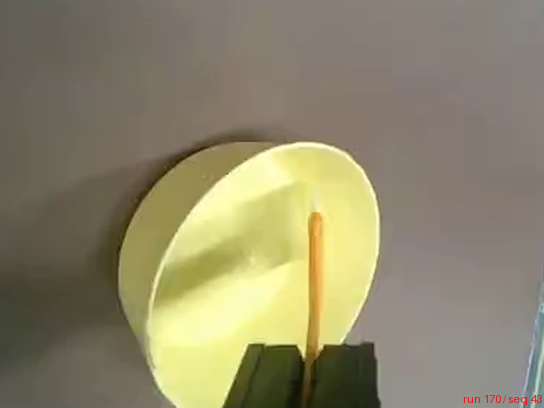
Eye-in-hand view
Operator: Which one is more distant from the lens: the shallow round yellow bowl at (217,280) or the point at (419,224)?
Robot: point at (419,224)
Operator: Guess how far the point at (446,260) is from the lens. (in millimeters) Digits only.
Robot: 415
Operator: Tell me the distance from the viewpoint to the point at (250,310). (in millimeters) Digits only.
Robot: 285
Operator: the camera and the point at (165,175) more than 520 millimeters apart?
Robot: no
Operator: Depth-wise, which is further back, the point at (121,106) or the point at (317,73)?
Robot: point at (317,73)
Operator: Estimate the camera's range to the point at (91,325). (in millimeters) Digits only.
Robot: 240
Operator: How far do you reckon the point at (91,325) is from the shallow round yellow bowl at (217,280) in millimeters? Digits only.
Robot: 57
